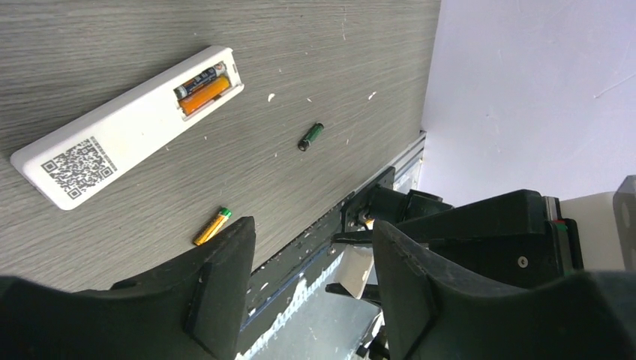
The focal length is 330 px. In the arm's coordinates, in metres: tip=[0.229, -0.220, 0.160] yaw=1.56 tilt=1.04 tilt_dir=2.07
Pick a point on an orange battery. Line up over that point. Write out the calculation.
Orange battery: pixel (215, 88)
Where the gripper would land: (136, 157)
Offset right in the picture: about 0.058 m
Offset up in the picture: about 0.041 m
Picture right, in the arm's axes = (cos(yaw), sin(yaw)) = (cos(1.56), sin(1.56)) = (0.011, 1.000)
Picture up, in the arm's axes = (-sin(yaw), cos(yaw)) = (-1.000, 0.011)
Move = offset right * picture right + offset up * picture up = 0.058 * (0.011, 1.000) + 0.041 * (-1.000, 0.011) = (-0.040, 0.058) m
New position = tip + move = (0.229, -0.220) + (-0.040, 0.058) = (0.189, -0.162) m
Length of the move = sqrt((-0.040)^2 + 0.058^2) = 0.070 m
Lined up to begin with (within 0.02 m)? 0.070 >= 0.02, so no
